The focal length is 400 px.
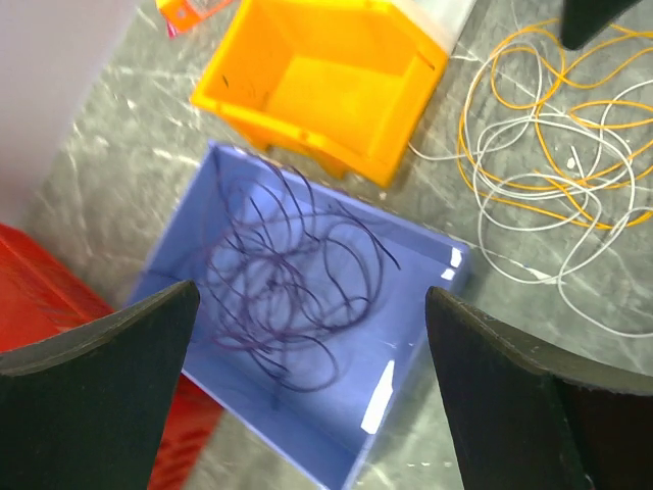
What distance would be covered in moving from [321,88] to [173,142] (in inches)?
7.25

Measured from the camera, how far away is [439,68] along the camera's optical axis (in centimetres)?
31.7

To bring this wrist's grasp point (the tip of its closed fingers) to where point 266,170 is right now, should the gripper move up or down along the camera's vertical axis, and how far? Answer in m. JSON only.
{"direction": "up", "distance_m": 0.080}

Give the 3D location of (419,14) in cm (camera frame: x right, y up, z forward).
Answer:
(7.2, 17.7, 30.1)

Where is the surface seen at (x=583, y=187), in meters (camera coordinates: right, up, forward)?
(0.186, 0.043, 0.285)

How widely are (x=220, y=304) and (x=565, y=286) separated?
11.10 inches

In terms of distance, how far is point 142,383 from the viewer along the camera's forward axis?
10.8 centimetres

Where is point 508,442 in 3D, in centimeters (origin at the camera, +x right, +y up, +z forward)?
(3.8, -4.1, 8.2)

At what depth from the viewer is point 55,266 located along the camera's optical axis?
0.435 m

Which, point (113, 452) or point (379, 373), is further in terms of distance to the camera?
point (379, 373)

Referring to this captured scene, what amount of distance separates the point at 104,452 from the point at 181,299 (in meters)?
0.055

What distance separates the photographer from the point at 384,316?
0.313m

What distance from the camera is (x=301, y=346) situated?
1.091 ft

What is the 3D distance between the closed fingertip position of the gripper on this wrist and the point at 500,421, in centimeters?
8.0

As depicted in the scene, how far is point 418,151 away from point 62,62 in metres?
0.472

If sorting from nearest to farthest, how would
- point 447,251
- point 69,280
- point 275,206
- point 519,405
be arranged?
point 519,405
point 447,251
point 275,206
point 69,280

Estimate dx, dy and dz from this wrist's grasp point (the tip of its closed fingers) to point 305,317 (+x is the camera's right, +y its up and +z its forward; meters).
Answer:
(-0.011, -0.042, 0.188)

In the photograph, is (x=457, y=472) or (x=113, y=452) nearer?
(x=113, y=452)

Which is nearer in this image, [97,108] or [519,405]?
[519,405]

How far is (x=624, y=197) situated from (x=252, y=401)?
0.300m

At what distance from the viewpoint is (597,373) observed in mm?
72

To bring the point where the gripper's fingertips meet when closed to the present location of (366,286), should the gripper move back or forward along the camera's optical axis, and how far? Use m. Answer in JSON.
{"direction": "forward", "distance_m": 0.174}

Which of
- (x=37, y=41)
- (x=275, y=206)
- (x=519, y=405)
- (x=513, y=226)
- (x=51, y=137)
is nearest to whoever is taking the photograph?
(x=519, y=405)

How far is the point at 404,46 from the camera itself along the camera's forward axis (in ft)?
1.036

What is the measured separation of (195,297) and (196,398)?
199 mm

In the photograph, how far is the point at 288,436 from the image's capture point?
10.63 inches

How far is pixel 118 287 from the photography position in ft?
1.420
